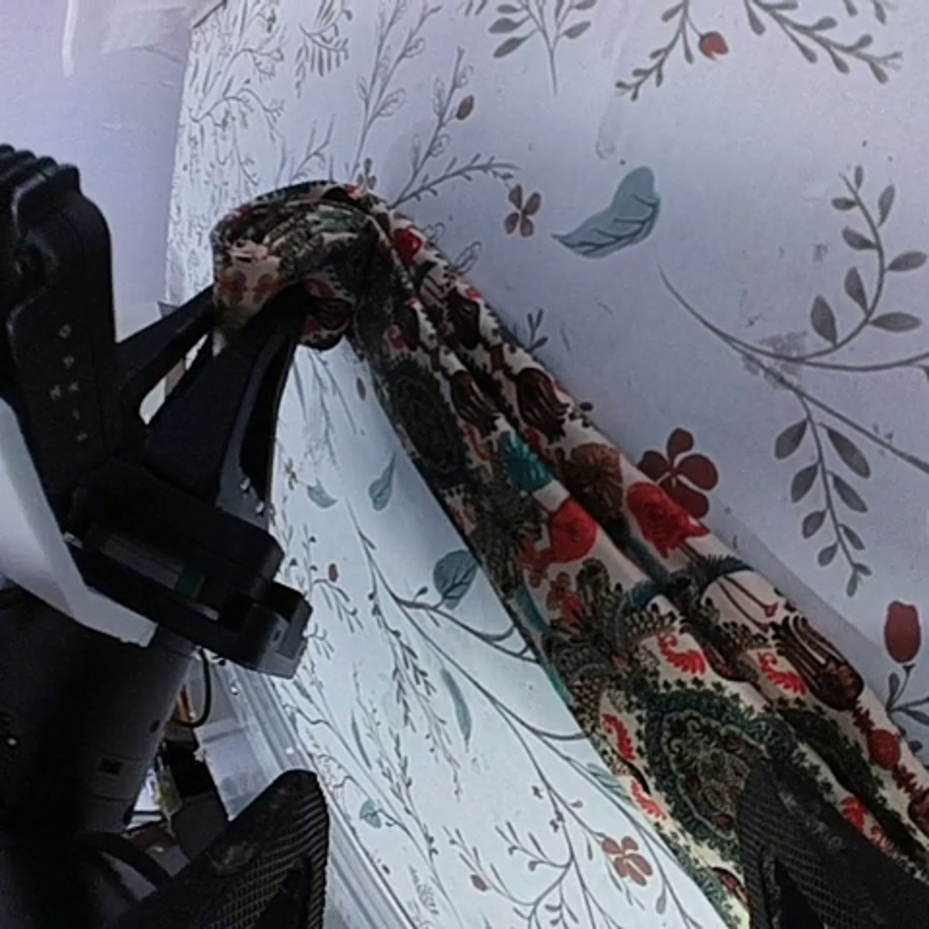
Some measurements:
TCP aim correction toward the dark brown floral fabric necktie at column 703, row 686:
right: 29 mm, up: 7 mm
